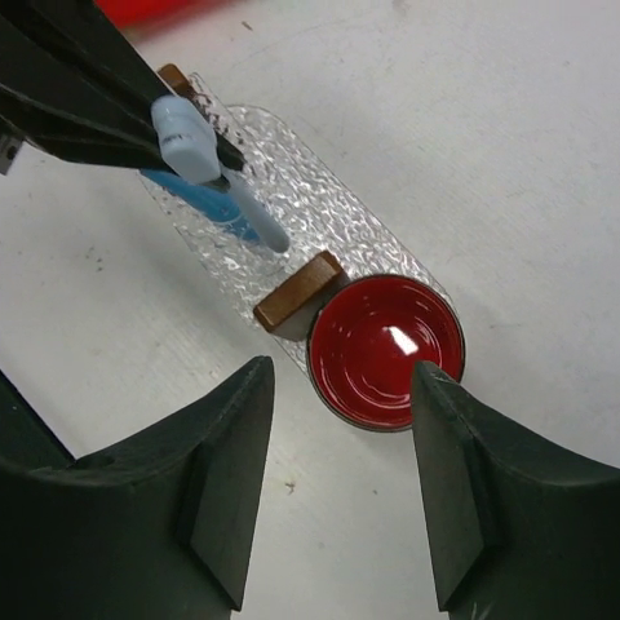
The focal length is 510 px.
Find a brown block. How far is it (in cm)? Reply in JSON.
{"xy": [288, 310], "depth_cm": 29.9}
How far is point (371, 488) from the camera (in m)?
0.357
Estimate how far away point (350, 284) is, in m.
0.289
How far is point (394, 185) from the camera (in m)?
0.390
